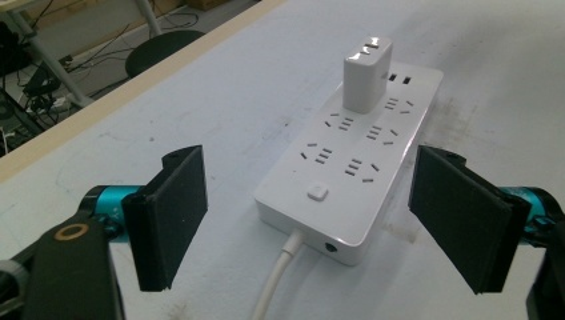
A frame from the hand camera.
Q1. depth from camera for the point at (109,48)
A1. 79.4 inches

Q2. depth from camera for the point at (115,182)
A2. 11.1 inches

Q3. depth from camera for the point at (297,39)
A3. 16.9 inches

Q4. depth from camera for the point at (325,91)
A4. 13.2 inches

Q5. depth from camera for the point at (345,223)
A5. 7.4 inches

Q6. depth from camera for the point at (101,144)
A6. 12.8 inches

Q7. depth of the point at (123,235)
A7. 3.0 inches

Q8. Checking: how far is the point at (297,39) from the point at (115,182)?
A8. 12.3 inches

